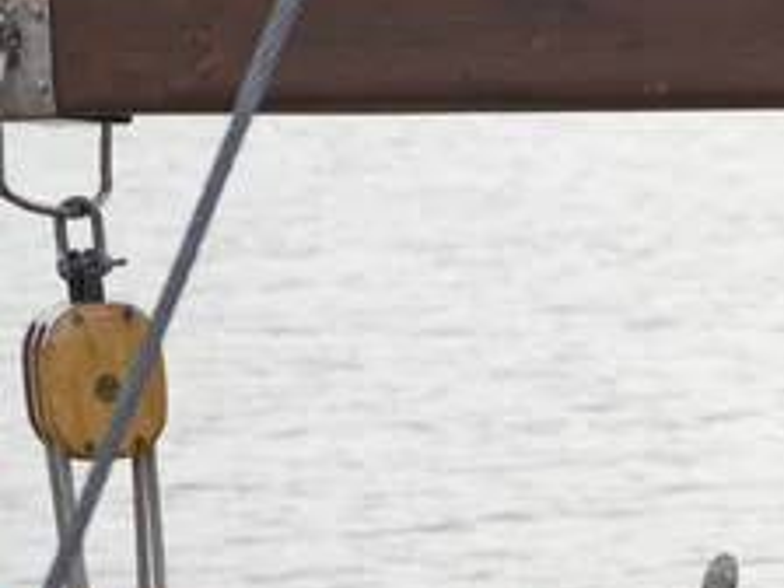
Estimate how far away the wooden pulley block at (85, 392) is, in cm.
548.0
